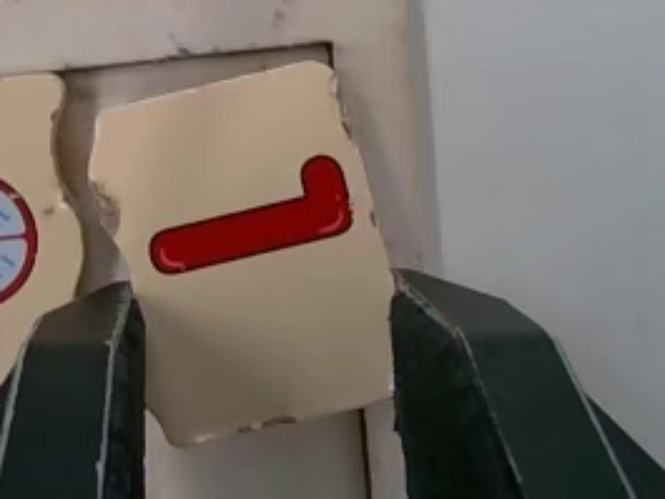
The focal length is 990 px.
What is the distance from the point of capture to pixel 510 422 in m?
0.075

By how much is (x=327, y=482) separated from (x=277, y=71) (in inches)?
1.83

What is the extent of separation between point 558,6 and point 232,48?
1.43 inches

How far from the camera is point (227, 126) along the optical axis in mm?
99

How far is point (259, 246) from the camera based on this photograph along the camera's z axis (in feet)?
0.320

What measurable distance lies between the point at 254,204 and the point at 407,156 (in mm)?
21

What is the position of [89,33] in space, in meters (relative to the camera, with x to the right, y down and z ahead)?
(-0.026, -0.023, 0.101)

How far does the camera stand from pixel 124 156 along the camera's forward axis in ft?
0.325

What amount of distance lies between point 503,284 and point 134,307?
1.72 inches

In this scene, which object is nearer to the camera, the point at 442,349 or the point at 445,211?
the point at 442,349

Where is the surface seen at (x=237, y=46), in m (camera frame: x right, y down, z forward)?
(-0.010, -0.021, 0.105)

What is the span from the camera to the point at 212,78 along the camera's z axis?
105mm

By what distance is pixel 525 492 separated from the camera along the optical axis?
0.070 meters

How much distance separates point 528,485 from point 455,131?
51 mm

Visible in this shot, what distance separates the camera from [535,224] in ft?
0.381

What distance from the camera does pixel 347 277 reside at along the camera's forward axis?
99mm

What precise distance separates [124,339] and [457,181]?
4.4cm

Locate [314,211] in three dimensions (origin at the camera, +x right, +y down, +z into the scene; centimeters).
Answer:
(-0.2, -0.4, 9.8)

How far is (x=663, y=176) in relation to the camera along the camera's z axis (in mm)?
118
